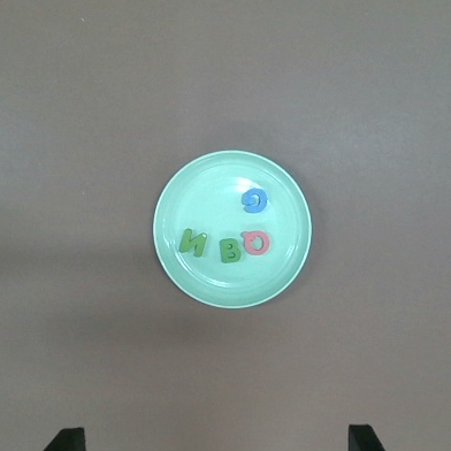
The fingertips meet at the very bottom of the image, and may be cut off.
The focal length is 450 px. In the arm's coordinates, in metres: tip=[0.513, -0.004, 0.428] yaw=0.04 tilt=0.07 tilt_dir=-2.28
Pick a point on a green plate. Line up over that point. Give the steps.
Green plate: pixel (234, 288)
Spot straight below the gripper: (251, 262)
Error right in the image ≈ -0.023 m
Error up in the image ≈ -0.033 m
Image right, in the arm's axes = (cos(yaw), sin(yaw)) = (cos(0.04), sin(0.04)) = (0.999, 0.040)
Image up, in the arm's axes = (-sin(yaw), cos(yaw)) = (-0.040, 0.999)
Move = error right × image right + error up × image up = -0.023 × (0.999, 0.040) + (-0.033) × (-0.040, 0.999) = (-0.022, -0.034) m
Target = tip + move = (0.513, -0.004) + (-0.022, -0.034) = (0.491, -0.038) m
Distance to move = √((-0.022)² + (-0.034)²) = 0.040 m
Lined up already (within 0.02 m)? 0.040 ≥ 0.02, so no
